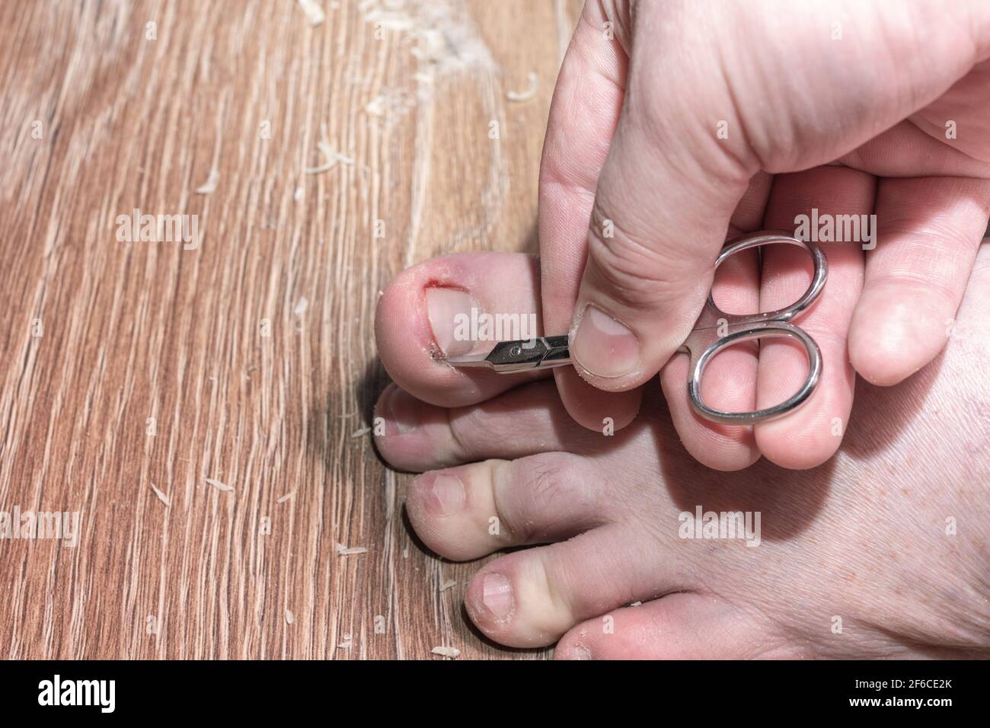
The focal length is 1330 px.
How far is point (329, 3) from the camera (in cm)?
45.3
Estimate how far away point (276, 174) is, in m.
0.407
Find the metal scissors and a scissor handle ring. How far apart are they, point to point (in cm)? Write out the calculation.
Metal scissors: at (699, 339), depth ~ 31.5 cm
Scissor handle ring: at (761, 412), depth ~ 29.7 cm
Gap in the image plane ~ 2.0 cm
Depth gap = 31.5 - 29.7 = 1.8 cm
Distance = sqrt(gap in the image plane**2 + depth gap**2) = sqrt(2.0**2 + 1.8**2) = 2.7 cm
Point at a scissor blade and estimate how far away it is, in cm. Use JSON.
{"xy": [518, 355], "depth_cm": 32.8}
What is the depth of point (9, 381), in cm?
36.0
